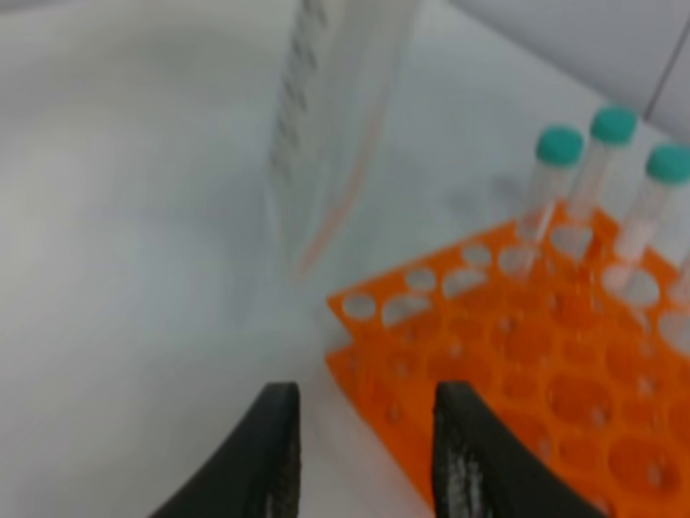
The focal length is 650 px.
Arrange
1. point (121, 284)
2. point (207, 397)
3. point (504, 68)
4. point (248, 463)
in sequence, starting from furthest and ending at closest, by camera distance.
point (504, 68), point (121, 284), point (207, 397), point (248, 463)

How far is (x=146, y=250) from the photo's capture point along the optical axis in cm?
40.2

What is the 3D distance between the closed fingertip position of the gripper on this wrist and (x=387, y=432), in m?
0.197

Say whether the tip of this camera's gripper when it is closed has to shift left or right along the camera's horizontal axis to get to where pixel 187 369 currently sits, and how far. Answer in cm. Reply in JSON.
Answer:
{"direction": "left", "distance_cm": 8.6}

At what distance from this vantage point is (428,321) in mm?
318

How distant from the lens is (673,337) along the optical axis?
0.315 m

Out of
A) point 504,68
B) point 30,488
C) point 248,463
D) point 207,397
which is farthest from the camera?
point 504,68

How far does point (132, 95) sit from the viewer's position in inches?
20.37

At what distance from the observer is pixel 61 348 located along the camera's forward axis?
348 mm

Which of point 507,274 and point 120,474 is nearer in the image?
point 120,474

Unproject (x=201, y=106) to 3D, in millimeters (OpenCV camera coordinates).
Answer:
(-114, -120, 513)

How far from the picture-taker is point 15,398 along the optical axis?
32.6 cm

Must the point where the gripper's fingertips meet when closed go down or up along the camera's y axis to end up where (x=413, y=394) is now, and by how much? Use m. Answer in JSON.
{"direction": "down", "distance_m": 0.029}

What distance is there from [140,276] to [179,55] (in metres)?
0.256

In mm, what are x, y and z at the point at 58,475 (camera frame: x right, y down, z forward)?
(-131, 97, 300)

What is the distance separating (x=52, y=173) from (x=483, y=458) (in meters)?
0.426

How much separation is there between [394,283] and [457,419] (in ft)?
0.711

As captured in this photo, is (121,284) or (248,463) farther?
(121,284)

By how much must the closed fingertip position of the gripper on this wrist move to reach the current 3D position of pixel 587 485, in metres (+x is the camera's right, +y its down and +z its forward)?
(0.092, 0.059, 0.141)

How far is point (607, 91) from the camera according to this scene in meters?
0.585

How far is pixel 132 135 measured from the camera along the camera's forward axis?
0.481 metres

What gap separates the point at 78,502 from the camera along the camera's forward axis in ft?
0.957

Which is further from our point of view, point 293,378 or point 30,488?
point 293,378

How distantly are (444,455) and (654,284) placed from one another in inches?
10.45

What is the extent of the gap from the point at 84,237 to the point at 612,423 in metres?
0.312

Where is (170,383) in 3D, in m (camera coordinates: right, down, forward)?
(-0.090, 0.063, 0.337)

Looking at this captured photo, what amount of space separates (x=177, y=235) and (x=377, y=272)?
128 millimetres
